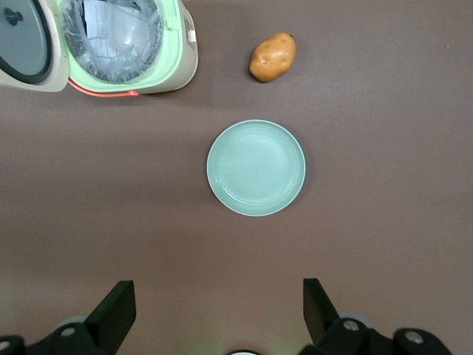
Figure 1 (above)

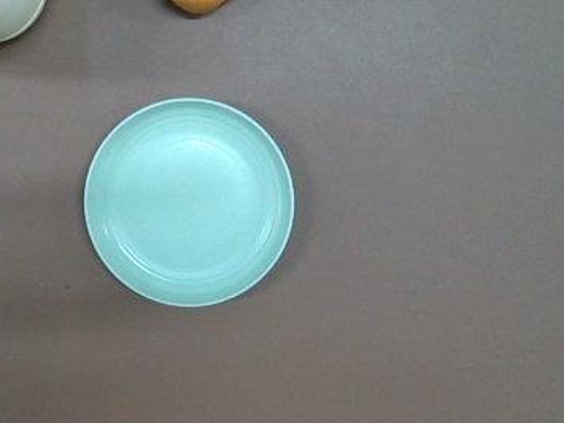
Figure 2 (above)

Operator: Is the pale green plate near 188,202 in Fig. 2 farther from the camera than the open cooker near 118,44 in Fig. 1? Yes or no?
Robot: Yes.
